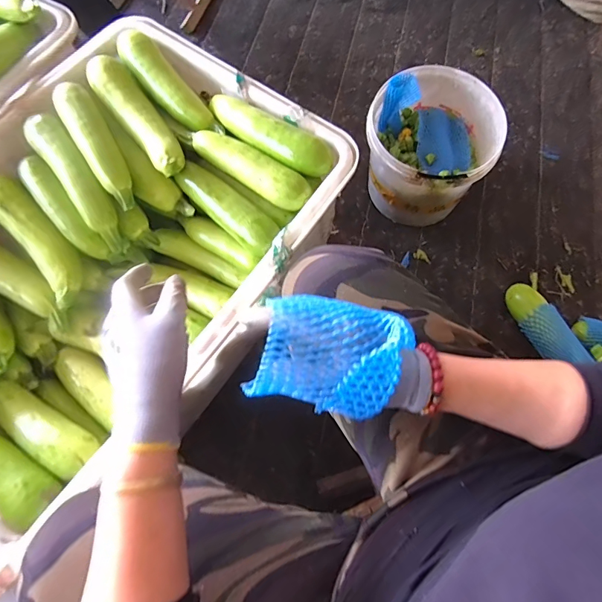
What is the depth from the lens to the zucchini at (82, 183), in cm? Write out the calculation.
Edges: (31, 116), (126, 248)
Actual size across the view ≈ 24.6 cm
Size in the image = √((126 − 31)² + (248 − 116)²) = 163 px
Focal length ≈ 420 px
Distance = focal length × actual size / size in the image = 420 × 24.6 / 163 = 63.4 cm
